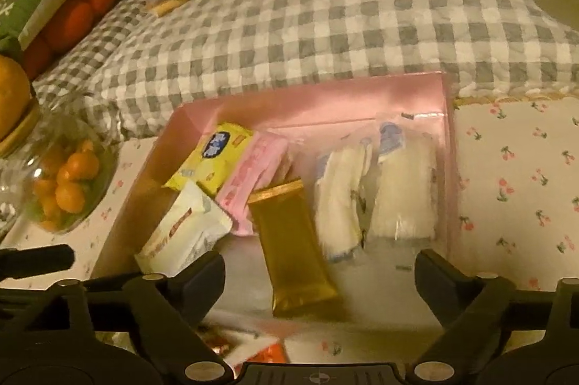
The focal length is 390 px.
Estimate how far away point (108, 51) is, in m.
0.579
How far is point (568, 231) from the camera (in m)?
0.216
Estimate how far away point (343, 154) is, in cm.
29.1
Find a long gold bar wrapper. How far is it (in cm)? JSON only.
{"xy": [300, 280], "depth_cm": 22.5}
